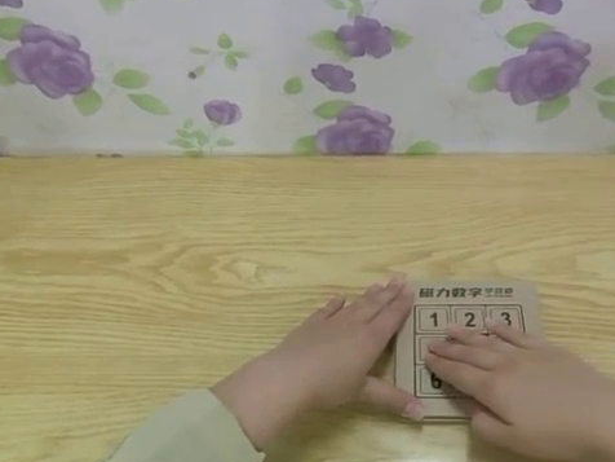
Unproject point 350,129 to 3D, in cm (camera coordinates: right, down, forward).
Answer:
(4.5, -11.4, 64.0)

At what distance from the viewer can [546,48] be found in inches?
21.17

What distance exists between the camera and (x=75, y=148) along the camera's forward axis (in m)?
0.70

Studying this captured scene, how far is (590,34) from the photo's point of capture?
518mm

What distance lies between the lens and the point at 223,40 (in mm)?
566

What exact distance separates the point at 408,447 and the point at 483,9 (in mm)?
391

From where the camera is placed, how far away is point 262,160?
2.222 feet

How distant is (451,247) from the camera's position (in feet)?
1.86

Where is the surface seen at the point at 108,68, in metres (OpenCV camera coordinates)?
(-0.183, -0.169, 0.614)

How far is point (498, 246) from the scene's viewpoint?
56.4cm

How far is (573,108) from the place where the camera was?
591mm

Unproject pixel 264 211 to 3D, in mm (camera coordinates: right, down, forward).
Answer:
(-40, -21, 631)

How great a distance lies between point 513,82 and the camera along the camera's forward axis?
57.1cm

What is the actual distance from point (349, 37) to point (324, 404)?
0.34m
